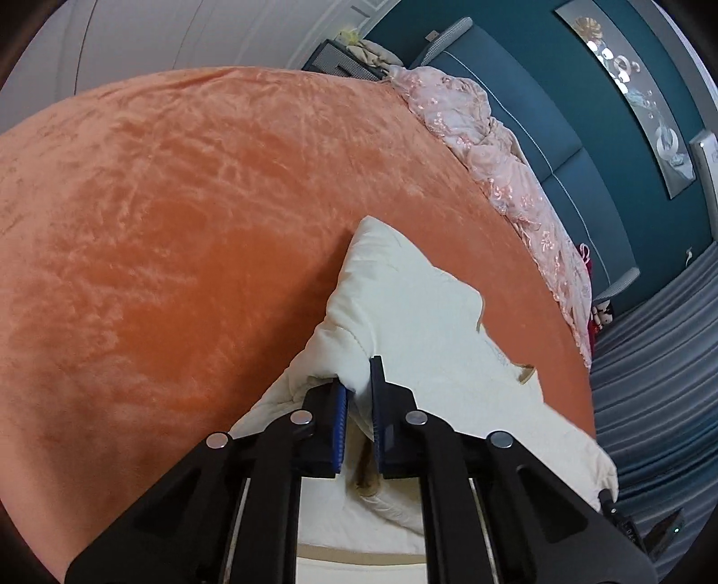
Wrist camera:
I'm checking: the surface at (464,95) further than 15 inches from the camera? Answer yes or no. -> yes
I'm trying to tell which is farther from the camera, the surface at (416,506) or the surface at (377,238). -> the surface at (377,238)
Is the distance from the camera to the surface at (269,318) smaller than the distance from the camera to the surface at (319,100)? Answer yes or no. -> yes
Say the depth of the surface at (294,161). -> approximately 11.3 inches
